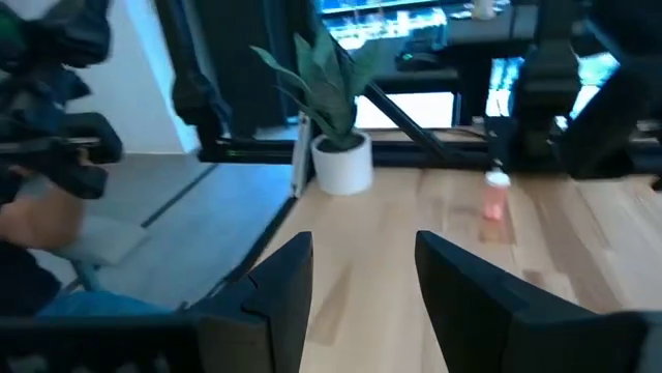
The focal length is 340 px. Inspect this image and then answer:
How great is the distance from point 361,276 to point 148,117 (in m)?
2.979

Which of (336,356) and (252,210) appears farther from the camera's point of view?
(252,210)

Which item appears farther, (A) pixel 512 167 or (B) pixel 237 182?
(B) pixel 237 182

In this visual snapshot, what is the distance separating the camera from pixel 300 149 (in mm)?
564

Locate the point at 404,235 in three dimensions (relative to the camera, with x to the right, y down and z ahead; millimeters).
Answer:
(87, 64, 438)

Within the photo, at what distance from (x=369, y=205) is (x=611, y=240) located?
0.972 ft

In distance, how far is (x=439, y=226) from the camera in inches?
17.53

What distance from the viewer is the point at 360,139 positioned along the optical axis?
1.789ft

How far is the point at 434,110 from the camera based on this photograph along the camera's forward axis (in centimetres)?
90.3

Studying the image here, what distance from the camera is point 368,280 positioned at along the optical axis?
15.03 inches

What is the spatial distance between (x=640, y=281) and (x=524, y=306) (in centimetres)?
39.1

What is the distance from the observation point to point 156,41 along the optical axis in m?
2.557

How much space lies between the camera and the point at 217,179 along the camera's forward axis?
246.2 cm

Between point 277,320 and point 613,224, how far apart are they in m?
0.488

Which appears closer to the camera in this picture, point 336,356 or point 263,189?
point 336,356

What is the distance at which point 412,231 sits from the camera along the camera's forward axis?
0.444 meters

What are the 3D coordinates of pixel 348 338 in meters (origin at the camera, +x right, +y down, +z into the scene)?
(0.010, 0.146, 0.323)

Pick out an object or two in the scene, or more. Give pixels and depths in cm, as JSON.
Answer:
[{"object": "pink bottle", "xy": [497, 197], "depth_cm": 43.0}, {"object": "potted plant", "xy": [336, 123], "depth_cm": 50.1}]
